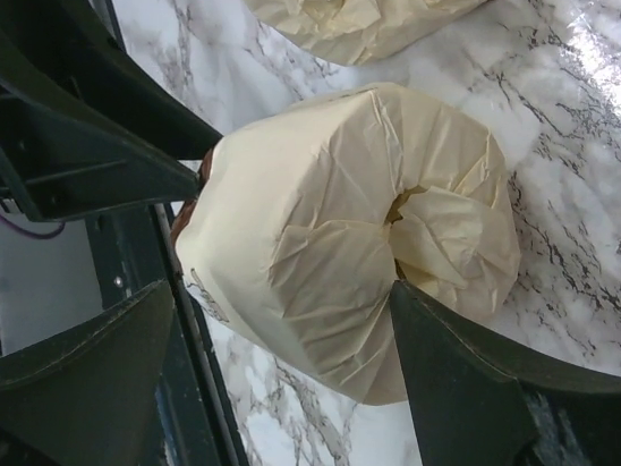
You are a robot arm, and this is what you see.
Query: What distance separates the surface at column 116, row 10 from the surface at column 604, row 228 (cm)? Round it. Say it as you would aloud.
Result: fifty-one centimetres
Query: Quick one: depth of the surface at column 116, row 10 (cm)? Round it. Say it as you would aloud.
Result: forty-nine centimetres
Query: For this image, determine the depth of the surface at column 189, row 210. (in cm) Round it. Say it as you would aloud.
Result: twenty centimetres
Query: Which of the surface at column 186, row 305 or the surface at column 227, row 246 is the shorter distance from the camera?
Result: the surface at column 227, row 246
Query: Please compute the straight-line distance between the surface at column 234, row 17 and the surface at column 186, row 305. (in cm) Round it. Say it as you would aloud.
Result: twenty-four centimetres
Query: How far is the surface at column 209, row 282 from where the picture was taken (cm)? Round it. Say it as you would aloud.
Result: sixteen centimetres
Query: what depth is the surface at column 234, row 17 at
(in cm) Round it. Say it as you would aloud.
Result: thirty-five centimetres
